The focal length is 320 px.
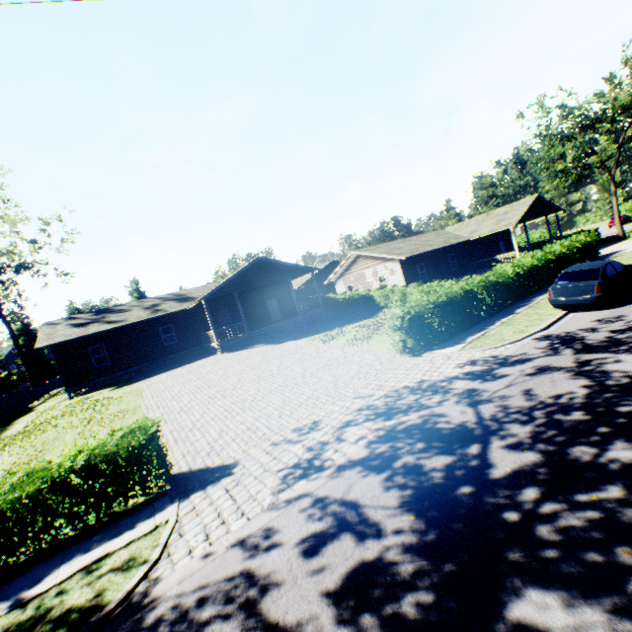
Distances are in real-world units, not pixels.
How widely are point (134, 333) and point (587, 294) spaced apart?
93.4ft

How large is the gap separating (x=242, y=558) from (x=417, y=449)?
12.6ft

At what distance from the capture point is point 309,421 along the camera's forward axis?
991cm

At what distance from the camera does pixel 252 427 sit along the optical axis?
10.6 m

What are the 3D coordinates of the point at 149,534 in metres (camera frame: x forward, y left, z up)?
(6.41, 3.38, -4.44)

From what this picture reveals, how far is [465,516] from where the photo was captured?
15.4 feet

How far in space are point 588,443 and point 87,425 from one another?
18156 mm

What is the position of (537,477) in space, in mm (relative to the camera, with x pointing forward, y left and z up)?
(5020, -3522, -2565)

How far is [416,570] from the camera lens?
13.4ft

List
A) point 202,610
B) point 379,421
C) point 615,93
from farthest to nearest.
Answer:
point 615,93
point 379,421
point 202,610

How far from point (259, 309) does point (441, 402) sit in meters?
24.6

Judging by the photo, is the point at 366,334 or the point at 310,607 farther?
the point at 366,334

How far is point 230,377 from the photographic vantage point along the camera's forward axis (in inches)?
677

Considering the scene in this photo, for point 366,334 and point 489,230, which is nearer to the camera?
point 366,334

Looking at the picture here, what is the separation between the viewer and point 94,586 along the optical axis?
5.43 metres

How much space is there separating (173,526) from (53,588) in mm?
2048

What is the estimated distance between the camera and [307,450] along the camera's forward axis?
7.97 m

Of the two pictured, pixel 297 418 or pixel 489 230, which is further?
pixel 489 230

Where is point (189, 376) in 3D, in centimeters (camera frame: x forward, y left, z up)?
(1973, 792, -379)

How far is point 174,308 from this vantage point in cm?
2667

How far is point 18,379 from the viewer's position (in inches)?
1781

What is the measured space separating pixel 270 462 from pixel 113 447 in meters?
3.89

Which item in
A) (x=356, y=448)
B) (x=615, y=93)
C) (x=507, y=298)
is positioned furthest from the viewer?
(x=615, y=93)
